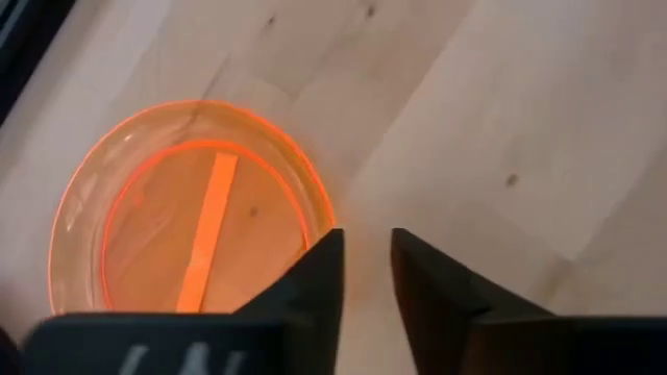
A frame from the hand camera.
Report the depth value at the small orange plate at (188, 208). No need to be exact. Reply in plain English. The photo places the small orange plate at (188, 208) at a depth of 161 millimetres.
How much more distant than the spot at pixel (292, 260) is the spot at pixel (186, 65)? No need to be exact. Reply in plain English. Along the optical axis, the spot at pixel (186, 65) is offset behind the spot at pixel (292, 260) by 23 millimetres.
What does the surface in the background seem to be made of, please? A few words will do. Light-coloured wood
I'd like to know which is nearer the camera: the spot at pixel (300, 59) or the spot at pixel (463, 197). Reply in plain English. Of the spot at pixel (300, 59) and the spot at pixel (463, 197), the lower depth value goes to the spot at pixel (463, 197).
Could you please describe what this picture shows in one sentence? A robot gripper's dark fingers are seen above a pale wooden surface, next to a translucent orange round dish with an orange strip showing in it.
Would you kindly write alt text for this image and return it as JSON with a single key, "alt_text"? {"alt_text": "View past a dark gripper of a see-through orange round dish with an orange strip, on a light wooden surface"}
